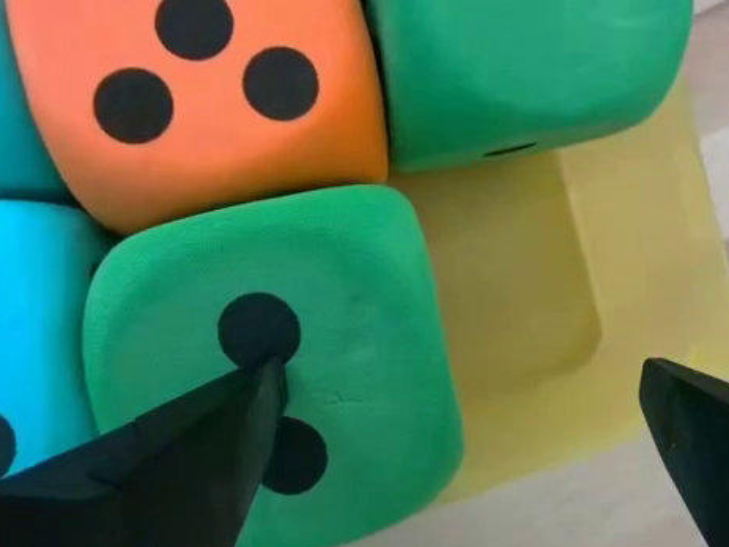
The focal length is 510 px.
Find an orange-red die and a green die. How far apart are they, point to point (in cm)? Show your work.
Orange-red die: pixel (203, 100), depth ≈ 10.5 cm
Green die: pixel (518, 76), depth ≈ 11.2 cm
Gap in the image plane ≈ 6.7 cm
Depth gap = 11.2 - 10.5 = 0.7 cm
Distance = √(gap in the image plane² + depth gap²) = √(6.7² + 0.7²) = 6.7 cm
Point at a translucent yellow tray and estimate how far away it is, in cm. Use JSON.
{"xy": [575, 241], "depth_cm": 19.9}
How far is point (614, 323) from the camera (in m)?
0.199
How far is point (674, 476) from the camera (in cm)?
9.6
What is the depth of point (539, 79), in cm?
11.2
